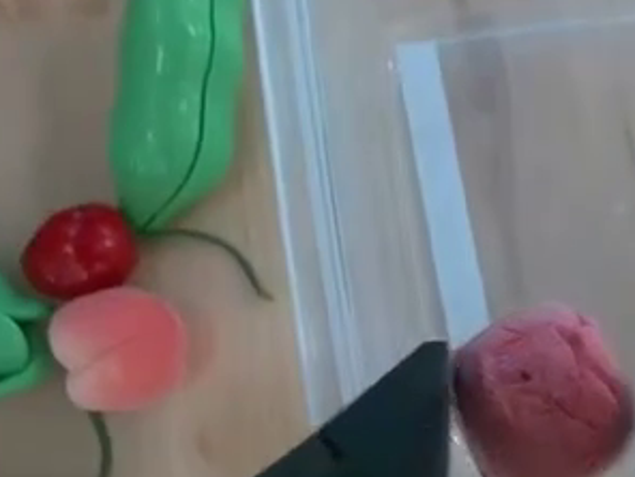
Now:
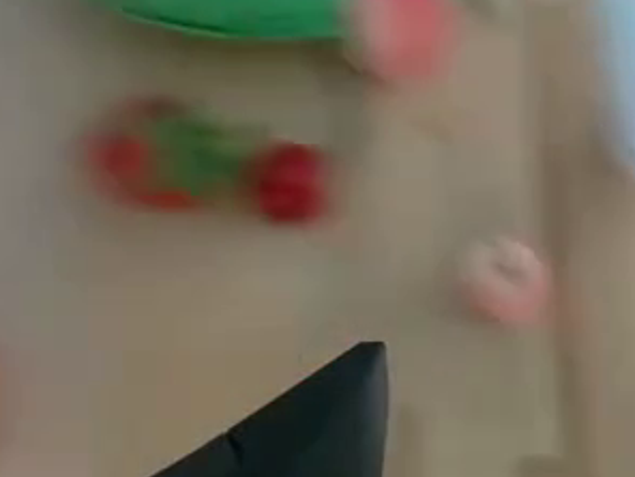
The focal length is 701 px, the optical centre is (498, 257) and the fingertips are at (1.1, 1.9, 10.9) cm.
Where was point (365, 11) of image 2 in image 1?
[82, 340]
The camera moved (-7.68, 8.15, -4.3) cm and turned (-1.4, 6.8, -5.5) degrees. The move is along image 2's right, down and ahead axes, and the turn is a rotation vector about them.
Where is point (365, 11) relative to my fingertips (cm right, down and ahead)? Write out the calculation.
Same point in image 1: (82, 340)
Lens distortion: small
Without the rotation = (82, 340) rotated by (1.4, -6.8, 5.5) degrees = (-44, 281)
Parallax in x = -44 − 365 = -409 px
Pixels from centre = -44 − 498 = -542 px
Depth = (focal length × move right − pixels from centre × move ahead) / parallax = (701 × (-7.68) − (-542) × (-4.3)) / (-409) = (-5383.68 − 2330.6) / (-409) = -7714.28 / (-409) = 18.9 cm
Right of the camera = (x − centre x) × depth / focal length = (365 − 498) × 18.9 / 701 = -3.6 cm
Down from the camera = (y − centre y) × depth / focal length = (11 − 257) × 18.9 / 701 = -6.6 cm
Offset = (right, down, depth) − fingertips = (-3.6, -6.6, 18.9) − (1.1, 1.9, 10.9) = (-4.7, -8.5, 8.0) cm
Between the fingers? no
